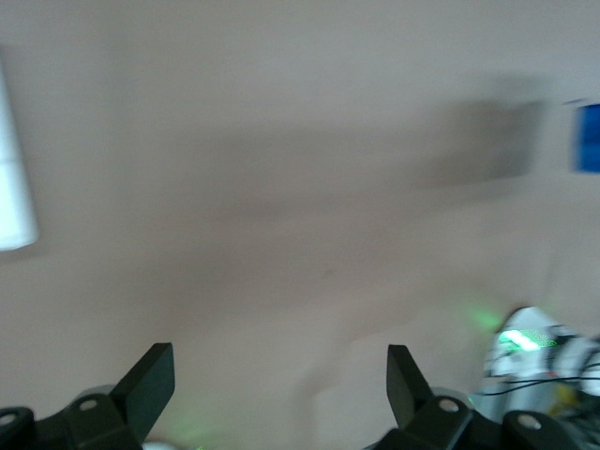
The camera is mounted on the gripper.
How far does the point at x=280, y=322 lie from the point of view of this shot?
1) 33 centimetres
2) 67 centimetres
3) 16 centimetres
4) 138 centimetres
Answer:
2
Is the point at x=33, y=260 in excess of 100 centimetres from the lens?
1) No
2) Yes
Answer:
1
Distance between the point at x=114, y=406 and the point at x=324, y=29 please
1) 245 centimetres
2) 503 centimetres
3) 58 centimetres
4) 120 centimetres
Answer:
3
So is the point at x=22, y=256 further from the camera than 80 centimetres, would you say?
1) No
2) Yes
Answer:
1
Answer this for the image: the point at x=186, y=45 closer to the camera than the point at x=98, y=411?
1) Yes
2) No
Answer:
2
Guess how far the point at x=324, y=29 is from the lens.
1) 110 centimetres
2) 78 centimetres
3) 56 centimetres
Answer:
3
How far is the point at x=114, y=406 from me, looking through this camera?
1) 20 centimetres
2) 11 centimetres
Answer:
2
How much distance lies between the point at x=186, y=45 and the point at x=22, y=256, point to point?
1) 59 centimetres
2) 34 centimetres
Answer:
2
